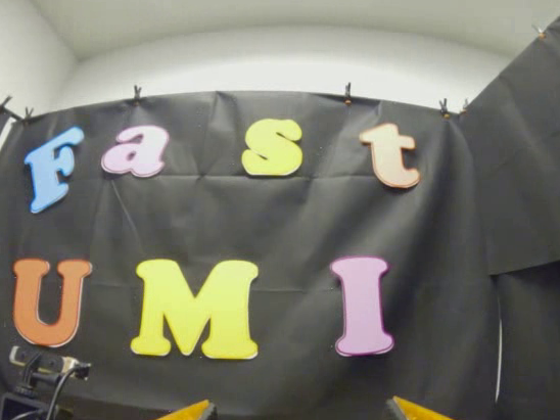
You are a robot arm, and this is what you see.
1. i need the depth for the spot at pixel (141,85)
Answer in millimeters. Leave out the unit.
1204
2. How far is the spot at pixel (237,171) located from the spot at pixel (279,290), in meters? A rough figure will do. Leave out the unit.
0.44
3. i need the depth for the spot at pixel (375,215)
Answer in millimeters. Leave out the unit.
975
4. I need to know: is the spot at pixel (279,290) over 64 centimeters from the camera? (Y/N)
Y
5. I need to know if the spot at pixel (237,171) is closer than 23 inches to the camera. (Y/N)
N
